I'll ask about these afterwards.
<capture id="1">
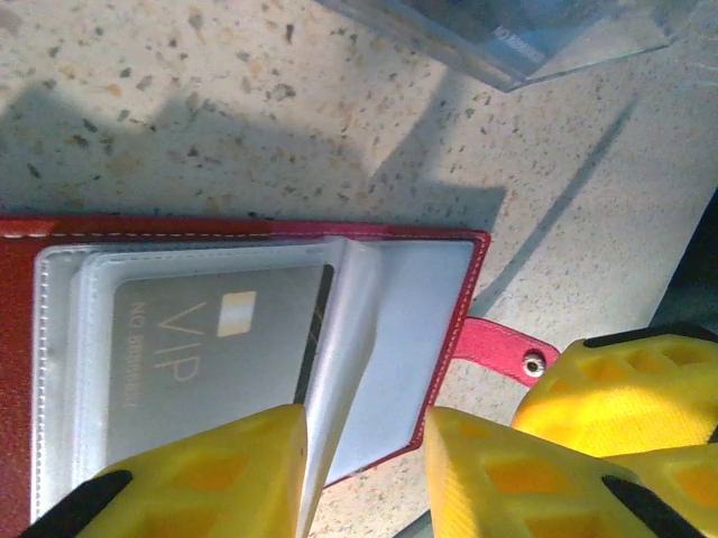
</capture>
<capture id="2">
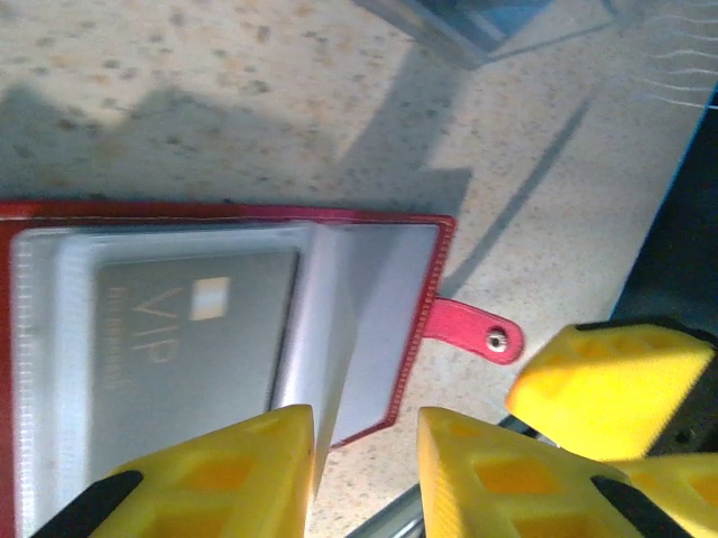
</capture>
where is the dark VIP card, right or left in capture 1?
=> Left
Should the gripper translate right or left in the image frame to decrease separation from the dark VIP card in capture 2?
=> Left
